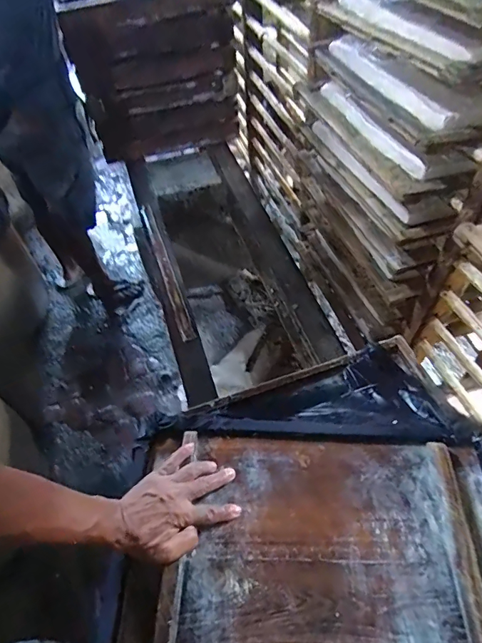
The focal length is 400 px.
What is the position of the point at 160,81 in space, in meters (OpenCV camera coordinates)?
(-0.282, -0.836, 1.393)

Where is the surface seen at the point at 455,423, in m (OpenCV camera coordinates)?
(0.338, 0.161, 0.628)

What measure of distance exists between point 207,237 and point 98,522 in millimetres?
1346

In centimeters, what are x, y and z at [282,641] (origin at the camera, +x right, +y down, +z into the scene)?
(5.0, 38.6, 48.2)

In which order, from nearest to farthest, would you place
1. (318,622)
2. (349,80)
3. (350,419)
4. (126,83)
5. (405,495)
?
(318,622) < (405,495) < (350,419) < (349,80) < (126,83)

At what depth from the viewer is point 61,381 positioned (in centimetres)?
165.5

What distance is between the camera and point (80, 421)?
1570mm

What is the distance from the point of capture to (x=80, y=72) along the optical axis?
4.205 ft

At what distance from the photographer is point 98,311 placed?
1.934 m

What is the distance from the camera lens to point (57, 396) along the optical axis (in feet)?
5.339

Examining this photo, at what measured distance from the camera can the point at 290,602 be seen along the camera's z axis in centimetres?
50.5

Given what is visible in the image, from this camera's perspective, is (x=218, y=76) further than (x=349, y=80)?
Yes

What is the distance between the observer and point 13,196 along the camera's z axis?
2103 mm

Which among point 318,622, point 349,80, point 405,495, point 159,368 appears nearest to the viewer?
point 318,622

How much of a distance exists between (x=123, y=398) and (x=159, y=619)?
1192mm

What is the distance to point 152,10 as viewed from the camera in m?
1.231

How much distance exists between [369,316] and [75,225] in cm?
120.7

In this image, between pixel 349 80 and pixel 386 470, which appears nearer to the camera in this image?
pixel 386 470

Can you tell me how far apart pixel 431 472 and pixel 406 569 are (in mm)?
138

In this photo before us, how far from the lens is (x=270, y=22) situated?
2367 mm

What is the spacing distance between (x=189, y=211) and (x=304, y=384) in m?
1.020

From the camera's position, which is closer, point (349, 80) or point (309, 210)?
point (349, 80)

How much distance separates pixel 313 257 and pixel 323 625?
1.331 m
